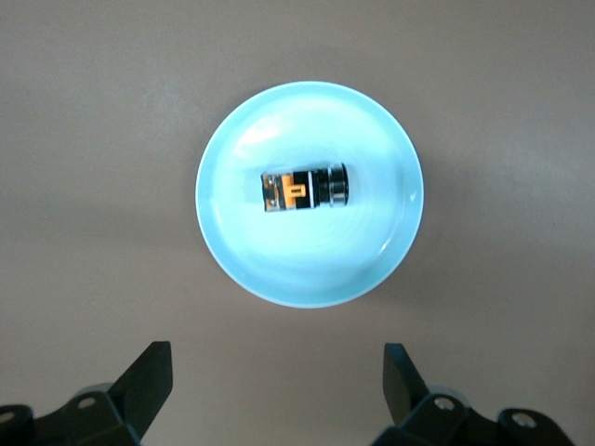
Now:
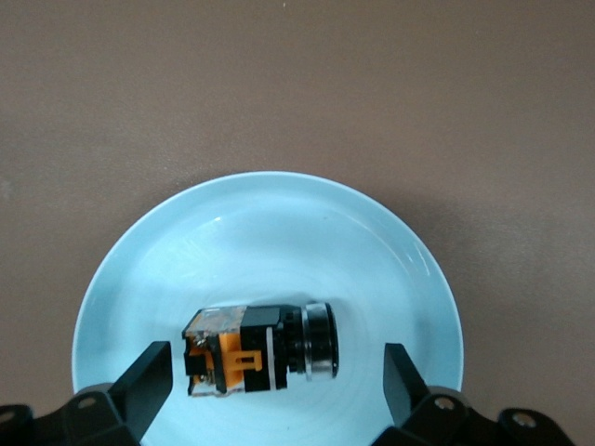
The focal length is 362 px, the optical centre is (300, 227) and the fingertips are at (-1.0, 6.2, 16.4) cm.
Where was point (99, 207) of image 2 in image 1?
[202, 109]
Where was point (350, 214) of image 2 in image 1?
[355, 108]
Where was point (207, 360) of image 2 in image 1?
[275, 191]
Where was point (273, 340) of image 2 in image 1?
[312, 178]
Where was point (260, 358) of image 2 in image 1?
[304, 189]
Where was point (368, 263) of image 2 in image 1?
[367, 139]
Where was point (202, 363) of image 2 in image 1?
[272, 193]
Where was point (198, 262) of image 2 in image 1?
[263, 141]
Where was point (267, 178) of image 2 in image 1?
[304, 86]
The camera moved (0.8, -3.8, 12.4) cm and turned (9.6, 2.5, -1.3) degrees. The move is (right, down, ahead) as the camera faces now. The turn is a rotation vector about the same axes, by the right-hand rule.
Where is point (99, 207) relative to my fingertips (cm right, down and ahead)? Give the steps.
Match in image 1: (202, 109)
Lens distortion: small
With the camera's turn undone = (202, 109) rotated by (-9.6, -2.5, 1.3) degrees = (191, 170)
Shift in x = 191 - 99 = 92 px
Pixels from centre = 191 - 300 = -109 px
Depth = (focal length * move right - pixels from centre * move ahead) / shift = (362 * 0.8 - (-109) * 12.4) / 92 = (289.6 - (-1351.6)) / 92 = 1641.2 / 92 = 17.8 cm
Right of the camera = (x - centre x) * depth / focal length = (99 - 300) * 17.8 / 362 = -9.9 cm
Down from the camera = (y - centre y) * depth / focal length = (207 - 227) * 17.8 / 362 = -1.0 cm
Offset = (right, down, depth) - fingertips = (-9.9, -1.0, 17.8) - (-1.0, 6.2, 16.4) = (-8.9, -7.2, 1.4) cm
Would the fingertips close on that exact spot? no
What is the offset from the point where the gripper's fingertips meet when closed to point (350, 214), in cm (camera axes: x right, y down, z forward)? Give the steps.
Match in image 1: (355, 108)
Lens distortion: small
With the camera's turn undone = (355, 108) rotated by (-9.6, -2.5, 1.3) degrees = (339, 174)
Shift in y = 174 - 214 = -40 px
Pixels from centre = 174 - 227 = -53 px
Depth = (focal length * move down - pixels from centre * move ahead) / shift = (362 * (-3.8) - (-53) * 12.4) / (-40) = (-1375.6 - (-657.2)) / (-40) = -718.4 / (-40) = 18.0 cm
Right of the camera = (x - centre x) * depth / focal length = (350 - 300) * 18.0 / 362 = 2.5 cm
Down from the camera = (y - centre y) * depth / focal length = (214 - 227) * 18.0 / 362 = -0.6 cm
Offset = (right, down, depth) - fingertips = (2.5, -0.6, 18.0) - (-1.0, 6.2, 16.4) = (3.5, -6.8, 1.6) cm
Would the fingertips close on that exact spot? no
